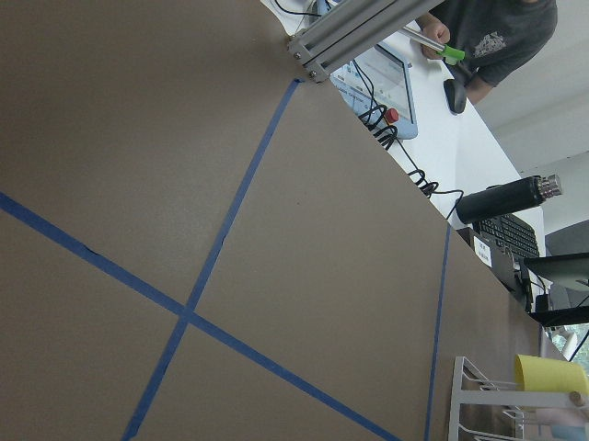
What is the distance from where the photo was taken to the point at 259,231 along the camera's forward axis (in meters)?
0.46

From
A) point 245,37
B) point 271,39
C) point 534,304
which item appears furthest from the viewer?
point 534,304

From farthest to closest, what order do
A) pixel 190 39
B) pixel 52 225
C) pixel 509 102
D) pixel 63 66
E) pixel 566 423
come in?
1. pixel 509 102
2. pixel 566 423
3. pixel 190 39
4. pixel 63 66
5. pixel 52 225

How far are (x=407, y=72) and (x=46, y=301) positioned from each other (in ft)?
2.97

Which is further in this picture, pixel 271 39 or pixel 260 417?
pixel 271 39

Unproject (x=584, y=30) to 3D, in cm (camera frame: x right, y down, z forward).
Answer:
(152.8, -101.0, 222.9)

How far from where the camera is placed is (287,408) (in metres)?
0.42

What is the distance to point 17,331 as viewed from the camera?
0.931ft

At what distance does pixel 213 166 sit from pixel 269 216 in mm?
82

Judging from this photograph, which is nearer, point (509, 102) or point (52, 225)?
point (52, 225)

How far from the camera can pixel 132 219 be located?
1.179ft

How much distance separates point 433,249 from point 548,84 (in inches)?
84.19

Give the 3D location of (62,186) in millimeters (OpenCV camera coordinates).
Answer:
(-178, -28, 328)

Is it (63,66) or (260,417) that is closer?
(63,66)

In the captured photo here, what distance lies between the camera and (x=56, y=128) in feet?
1.10

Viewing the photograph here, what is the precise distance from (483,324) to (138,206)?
2.158ft

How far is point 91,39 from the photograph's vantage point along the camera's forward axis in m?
0.38

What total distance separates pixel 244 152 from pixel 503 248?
2.843 ft

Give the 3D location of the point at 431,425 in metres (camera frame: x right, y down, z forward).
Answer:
(0.187, 0.279, 0.583)

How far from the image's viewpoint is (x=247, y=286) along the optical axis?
0.43 metres

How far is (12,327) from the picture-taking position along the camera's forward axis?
0.28 metres

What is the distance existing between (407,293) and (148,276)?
0.40 meters

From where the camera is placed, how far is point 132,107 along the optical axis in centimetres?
38.6
